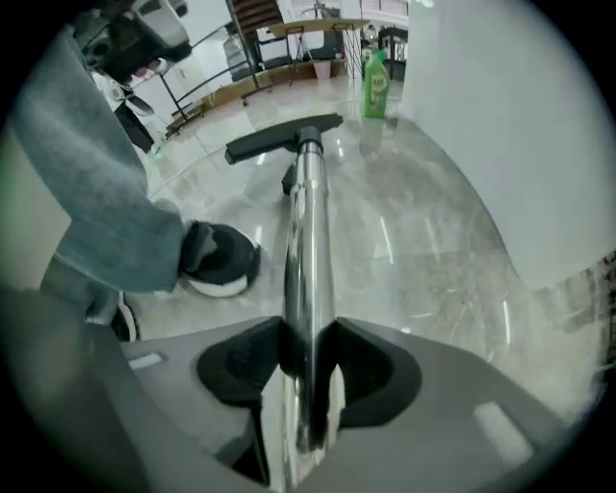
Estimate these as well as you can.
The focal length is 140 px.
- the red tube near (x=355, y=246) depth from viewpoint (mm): Can't see any red tube.
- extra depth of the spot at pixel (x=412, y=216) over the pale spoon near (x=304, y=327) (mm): Not in the image.
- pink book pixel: No pink book visible.
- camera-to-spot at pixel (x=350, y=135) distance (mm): 343
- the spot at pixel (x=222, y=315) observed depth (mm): 181
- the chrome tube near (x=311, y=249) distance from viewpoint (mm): 111
